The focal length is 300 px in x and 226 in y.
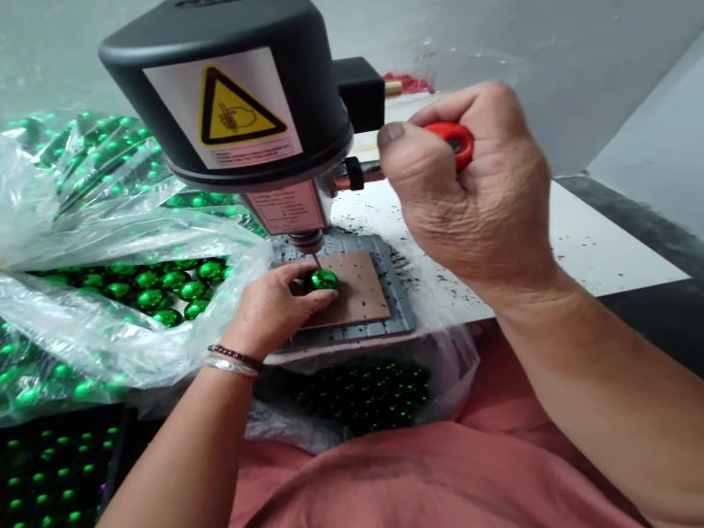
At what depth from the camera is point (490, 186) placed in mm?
114

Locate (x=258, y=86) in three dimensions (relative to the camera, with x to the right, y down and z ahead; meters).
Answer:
(-0.032, -0.080, 0.091)

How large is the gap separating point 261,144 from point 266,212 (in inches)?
3.09

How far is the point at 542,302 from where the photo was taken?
0.144 m

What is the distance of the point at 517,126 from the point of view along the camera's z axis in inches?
4.24

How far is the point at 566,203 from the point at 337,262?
0.356 meters

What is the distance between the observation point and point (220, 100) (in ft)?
0.279

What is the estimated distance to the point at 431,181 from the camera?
107 mm

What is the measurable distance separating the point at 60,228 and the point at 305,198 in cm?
35.0

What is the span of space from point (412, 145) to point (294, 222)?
0.356 ft

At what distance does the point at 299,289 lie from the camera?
13.26 inches

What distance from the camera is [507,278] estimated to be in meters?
0.138

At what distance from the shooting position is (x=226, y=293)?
1.090 ft

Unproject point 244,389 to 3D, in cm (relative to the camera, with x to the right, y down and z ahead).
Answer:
(-8.3, 12.5, 24.7)

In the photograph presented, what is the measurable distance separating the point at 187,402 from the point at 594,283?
0.436m

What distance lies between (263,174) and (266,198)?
50 millimetres

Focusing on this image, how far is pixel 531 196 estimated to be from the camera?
0.116m

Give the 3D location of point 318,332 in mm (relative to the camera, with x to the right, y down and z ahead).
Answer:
(-36, 93, 335)
